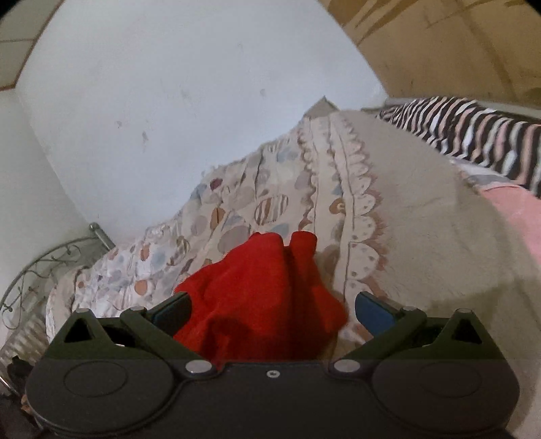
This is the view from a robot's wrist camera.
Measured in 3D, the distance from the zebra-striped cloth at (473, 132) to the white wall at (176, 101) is 1553 mm.
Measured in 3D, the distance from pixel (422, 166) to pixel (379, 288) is 218 mm.
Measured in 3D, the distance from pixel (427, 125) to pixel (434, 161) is 196 mm.
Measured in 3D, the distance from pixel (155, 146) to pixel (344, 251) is 1616 mm.
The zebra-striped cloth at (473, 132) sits 290 mm from the camera.
